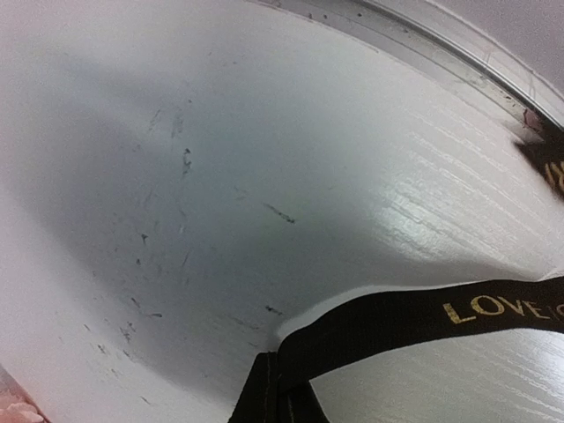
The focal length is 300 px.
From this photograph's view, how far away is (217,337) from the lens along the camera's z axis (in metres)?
0.10

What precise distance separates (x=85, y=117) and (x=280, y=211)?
8.0 centimetres

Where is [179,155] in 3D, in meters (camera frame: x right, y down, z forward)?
(-0.029, -0.017, 0.089)

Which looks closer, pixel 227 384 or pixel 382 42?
pixel 382 42

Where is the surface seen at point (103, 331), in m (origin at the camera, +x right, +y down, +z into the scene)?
(-0.079, 0.055, 0.117)

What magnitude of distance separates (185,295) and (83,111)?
7.8cm

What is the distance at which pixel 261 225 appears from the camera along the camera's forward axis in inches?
3.47

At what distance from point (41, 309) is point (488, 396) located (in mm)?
220

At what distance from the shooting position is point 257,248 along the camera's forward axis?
90 millimetres

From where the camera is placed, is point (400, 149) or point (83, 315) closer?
point (400, 149)

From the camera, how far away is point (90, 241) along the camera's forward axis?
106mm

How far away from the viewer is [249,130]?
0.270 feet

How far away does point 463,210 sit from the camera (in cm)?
7.4

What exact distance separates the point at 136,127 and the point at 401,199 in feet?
0.28

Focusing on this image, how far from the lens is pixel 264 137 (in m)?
0.08

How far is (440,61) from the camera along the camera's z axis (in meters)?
0.07

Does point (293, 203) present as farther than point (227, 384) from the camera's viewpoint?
No

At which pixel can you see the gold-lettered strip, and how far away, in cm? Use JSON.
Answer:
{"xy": [414, 317], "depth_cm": 8.2}
